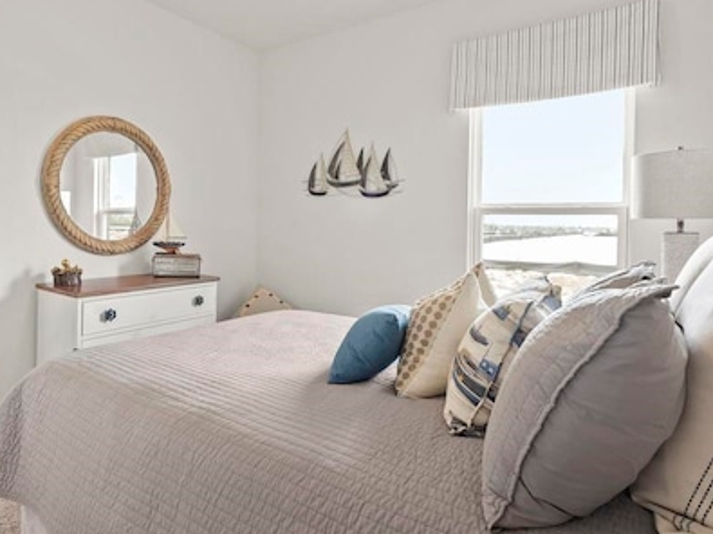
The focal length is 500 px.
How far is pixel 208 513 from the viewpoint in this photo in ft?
3.46

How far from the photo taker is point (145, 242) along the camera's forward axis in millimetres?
3194

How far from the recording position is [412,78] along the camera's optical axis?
331cm

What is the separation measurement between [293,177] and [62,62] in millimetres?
1805

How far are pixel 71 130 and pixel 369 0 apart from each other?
2.02 m

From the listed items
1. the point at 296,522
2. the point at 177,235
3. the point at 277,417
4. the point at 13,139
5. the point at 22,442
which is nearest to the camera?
the point at 296,522

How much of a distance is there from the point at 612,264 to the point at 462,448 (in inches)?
86.7

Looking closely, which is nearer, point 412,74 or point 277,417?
point 277,417

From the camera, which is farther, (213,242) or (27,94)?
(213,242)

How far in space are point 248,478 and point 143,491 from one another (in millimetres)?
312

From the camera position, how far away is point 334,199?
3.68 m

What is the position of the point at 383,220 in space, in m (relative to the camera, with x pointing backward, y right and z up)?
(-3.49, 0.17, 0.33)

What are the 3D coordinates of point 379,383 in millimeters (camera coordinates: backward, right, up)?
(-1526, 58, -336)

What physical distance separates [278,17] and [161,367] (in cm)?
275

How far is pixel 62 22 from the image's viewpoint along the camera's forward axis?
253 cm

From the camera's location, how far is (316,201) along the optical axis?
3.77 metres

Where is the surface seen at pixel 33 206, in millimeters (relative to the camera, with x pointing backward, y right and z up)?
(-2530, -1787, 332)

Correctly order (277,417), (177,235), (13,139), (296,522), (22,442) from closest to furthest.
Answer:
1. (296,522)
2. (277,417)
3. (22,442)
4. (13,139)
5. (177,235)

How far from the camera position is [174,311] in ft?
9.54

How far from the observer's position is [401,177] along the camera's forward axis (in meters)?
3.40

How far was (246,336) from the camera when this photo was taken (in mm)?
1969

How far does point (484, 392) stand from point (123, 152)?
8.95 ft

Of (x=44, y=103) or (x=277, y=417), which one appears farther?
(x=44, y=103)
